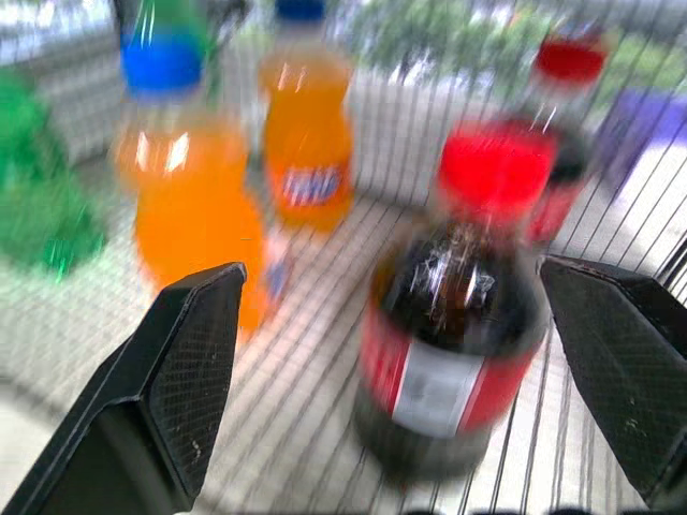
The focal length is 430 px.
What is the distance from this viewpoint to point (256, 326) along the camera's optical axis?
0.915 feet

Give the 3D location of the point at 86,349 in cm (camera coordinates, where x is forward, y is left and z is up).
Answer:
(27.2, 16.2, -6.1)

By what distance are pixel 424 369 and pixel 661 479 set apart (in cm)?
8.7

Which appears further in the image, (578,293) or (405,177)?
(405,177)

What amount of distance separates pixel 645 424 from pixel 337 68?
26.2 cm

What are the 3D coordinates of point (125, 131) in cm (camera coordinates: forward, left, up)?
(17.6, 8.8, 5.2)

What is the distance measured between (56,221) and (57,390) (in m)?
0.118

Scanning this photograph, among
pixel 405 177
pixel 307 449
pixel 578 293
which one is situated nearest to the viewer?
pixel 578 293

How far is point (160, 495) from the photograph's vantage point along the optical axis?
65 mm

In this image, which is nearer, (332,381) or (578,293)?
(578,293)

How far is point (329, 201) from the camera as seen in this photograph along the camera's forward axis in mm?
333

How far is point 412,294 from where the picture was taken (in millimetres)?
150

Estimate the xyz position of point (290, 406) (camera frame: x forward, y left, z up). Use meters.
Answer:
(0.245, 0.027, -0.087)

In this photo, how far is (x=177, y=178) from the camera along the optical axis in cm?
17.4

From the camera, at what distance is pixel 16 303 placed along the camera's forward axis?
29.7 cm

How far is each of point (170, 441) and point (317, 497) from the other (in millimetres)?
169

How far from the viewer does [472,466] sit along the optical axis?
204 mm

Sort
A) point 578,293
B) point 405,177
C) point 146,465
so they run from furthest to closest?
1. point 405,177
2. point 578,293
3. point 146,465

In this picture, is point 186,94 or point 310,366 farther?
point 310,366

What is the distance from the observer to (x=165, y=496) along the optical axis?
66 mm

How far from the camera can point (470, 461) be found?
19.7 centimetres

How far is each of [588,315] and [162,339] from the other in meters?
0.079

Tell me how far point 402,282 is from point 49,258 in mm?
273
